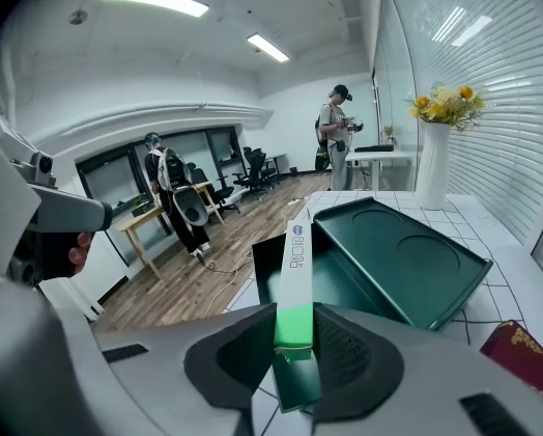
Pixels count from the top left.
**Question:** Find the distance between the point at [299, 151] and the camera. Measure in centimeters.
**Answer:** 417 centimeters

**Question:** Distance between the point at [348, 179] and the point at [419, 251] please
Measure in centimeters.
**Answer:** 210 centimeters

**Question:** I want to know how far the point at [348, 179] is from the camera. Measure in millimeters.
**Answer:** 1967 millimeters

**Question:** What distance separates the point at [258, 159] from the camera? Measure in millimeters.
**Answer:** 3115 millimeters

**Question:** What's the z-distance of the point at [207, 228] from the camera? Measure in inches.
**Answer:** 106 inches

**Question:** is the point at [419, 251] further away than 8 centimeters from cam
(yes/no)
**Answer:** Yes

